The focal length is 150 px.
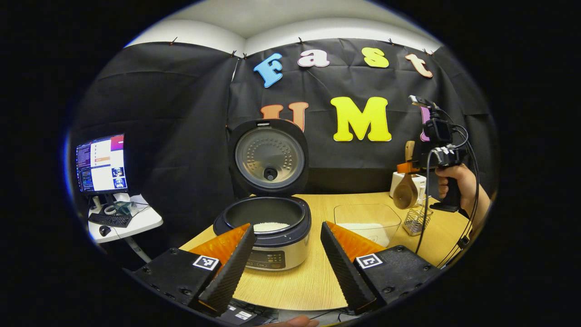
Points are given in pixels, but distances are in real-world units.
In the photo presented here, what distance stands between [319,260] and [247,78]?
1275 mm

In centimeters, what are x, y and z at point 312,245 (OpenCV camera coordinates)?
(6.5, 26.5, 35.7)

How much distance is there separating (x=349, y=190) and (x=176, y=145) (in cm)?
109.6

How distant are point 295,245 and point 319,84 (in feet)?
2.97

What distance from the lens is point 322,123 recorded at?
77.5cm

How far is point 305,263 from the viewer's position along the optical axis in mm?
276

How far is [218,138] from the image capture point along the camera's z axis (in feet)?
2.91

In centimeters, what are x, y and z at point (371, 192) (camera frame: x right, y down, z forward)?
(49.6, 19.2, 76.4)

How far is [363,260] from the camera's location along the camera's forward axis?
59 millimetres

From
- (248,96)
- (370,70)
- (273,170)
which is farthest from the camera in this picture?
(248,96)

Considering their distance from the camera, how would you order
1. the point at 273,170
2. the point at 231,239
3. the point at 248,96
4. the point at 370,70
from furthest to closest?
the point at 248,96, the point at 370,70, the point at 273,170, the point at 231,239

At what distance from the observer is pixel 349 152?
29.27 inches

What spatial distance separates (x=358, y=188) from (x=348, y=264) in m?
0.81

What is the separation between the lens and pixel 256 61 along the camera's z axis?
0.87 m

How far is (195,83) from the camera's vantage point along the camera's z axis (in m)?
0.67

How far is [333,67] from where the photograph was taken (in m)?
0.68

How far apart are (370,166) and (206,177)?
1.01 m

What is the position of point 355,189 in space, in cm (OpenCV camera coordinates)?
(39.0, 16.7, 78.6)

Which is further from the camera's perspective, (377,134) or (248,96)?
(248,96)

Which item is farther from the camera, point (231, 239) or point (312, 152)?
point (312, 152)

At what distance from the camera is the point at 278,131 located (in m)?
0.35

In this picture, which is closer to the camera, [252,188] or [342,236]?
[342,236]

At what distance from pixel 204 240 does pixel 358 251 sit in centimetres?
45.5
